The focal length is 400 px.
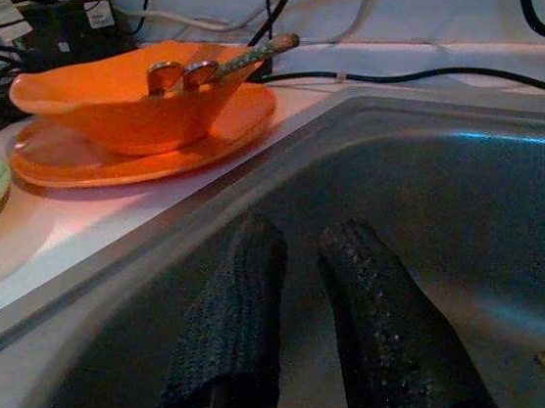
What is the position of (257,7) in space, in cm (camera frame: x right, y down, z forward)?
(-1.8, -22.7, 45.1)

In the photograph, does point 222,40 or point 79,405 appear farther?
point 222,40

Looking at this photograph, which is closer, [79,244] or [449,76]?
[79,244]

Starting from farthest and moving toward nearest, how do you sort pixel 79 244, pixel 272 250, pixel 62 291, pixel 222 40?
pixel 222 40
pixel 79 244
pixel 62 291
pixel 272 250

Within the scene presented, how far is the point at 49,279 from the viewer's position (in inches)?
7.76

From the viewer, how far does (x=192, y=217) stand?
0.233 meters

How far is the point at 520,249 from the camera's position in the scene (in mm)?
302

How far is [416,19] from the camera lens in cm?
36.9

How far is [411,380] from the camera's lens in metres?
0.056

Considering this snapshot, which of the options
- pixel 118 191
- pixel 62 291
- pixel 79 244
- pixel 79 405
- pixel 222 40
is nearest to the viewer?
pixel 79 405

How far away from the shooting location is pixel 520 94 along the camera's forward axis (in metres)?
0.328

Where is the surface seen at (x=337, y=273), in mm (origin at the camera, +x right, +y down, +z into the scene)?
(14, 15, 82)

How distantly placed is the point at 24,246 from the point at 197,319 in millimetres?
205

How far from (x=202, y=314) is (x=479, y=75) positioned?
37.2 cm

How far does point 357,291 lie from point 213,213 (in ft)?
0.569

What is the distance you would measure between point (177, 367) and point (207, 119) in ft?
0.841

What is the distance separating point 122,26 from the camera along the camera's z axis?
609 mm

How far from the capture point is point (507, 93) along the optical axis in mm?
332

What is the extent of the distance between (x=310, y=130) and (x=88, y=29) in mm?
423

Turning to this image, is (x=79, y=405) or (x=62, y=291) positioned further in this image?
(x=62, y=291)

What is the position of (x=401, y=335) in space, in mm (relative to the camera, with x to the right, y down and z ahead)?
(20, 21, 61)

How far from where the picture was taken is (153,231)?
224 mm

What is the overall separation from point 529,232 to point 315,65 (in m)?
0.277
